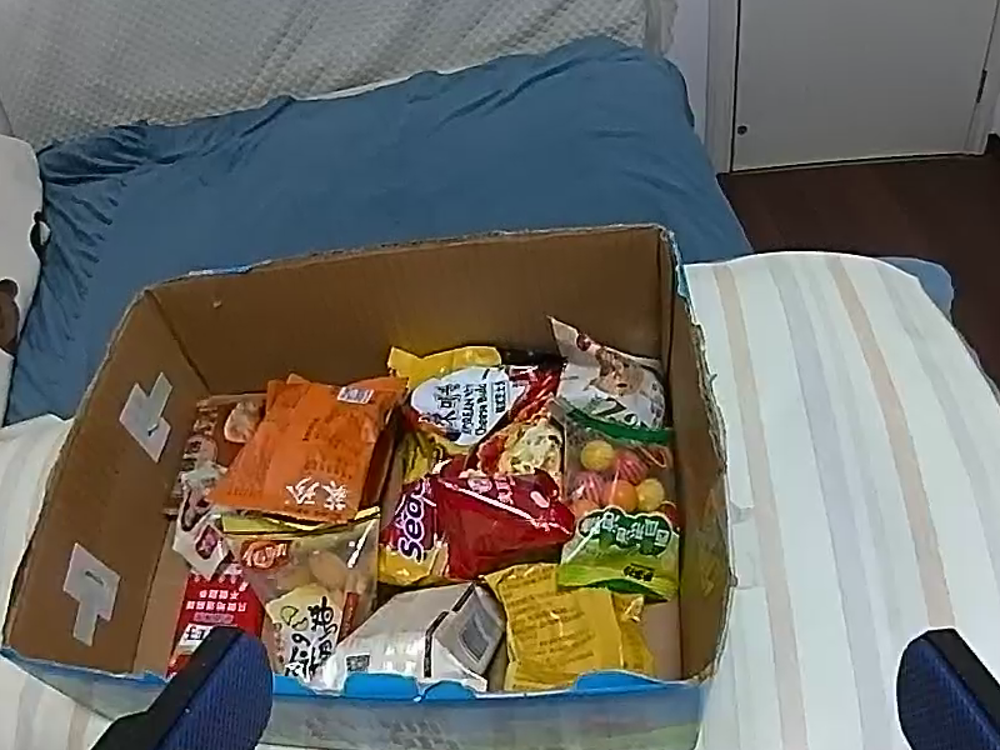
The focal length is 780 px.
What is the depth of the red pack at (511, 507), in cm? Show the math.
Physical span ≈ 6.1 cm
Endpoints: (437, 523), (559, 497)
Apparent span = √((559 − 437)² + (523 − 497)²) = 125 px
Depth = focal length × physical span ÷ apparent span = 780 × 6.1 ÷ 125 = 38.1 cm
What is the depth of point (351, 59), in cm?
134.7
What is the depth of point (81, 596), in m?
0.350
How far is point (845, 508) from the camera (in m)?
0.411
